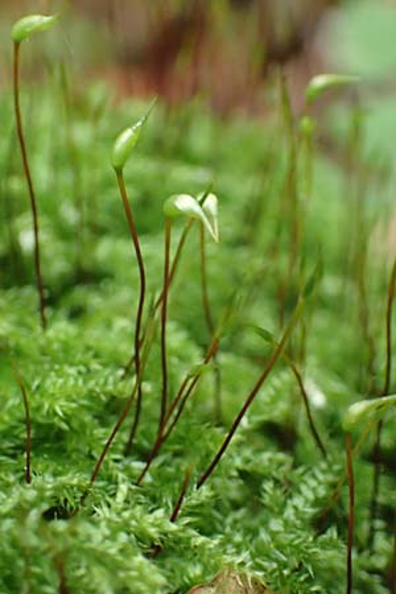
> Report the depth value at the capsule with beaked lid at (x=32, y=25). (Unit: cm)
about 6.5 cm
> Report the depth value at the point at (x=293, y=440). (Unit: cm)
about 7.8 cm
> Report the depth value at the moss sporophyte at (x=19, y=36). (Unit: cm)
about 6.6 cm
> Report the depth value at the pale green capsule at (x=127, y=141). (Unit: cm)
about 6.2 cm
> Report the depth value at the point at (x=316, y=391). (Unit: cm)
about 8.3 cm
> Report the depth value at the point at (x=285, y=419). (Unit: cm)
about 7.9 cm
